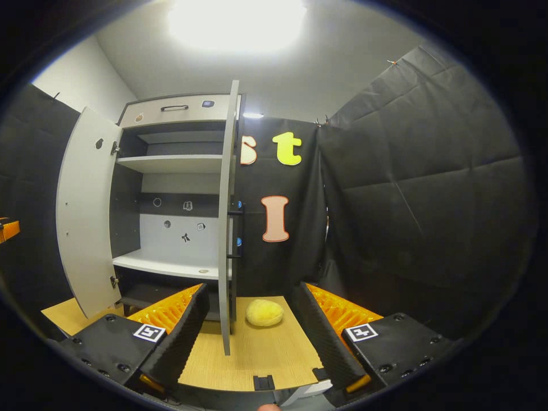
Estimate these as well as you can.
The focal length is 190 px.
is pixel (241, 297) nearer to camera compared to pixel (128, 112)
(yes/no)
no
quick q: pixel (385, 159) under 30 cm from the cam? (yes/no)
yes
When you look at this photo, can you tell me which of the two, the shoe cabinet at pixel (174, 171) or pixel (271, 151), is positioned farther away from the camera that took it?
pixel (271, 151)
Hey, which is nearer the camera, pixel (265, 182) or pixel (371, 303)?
pixel (371, 303)
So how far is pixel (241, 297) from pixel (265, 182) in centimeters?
approximately 24.0 cm
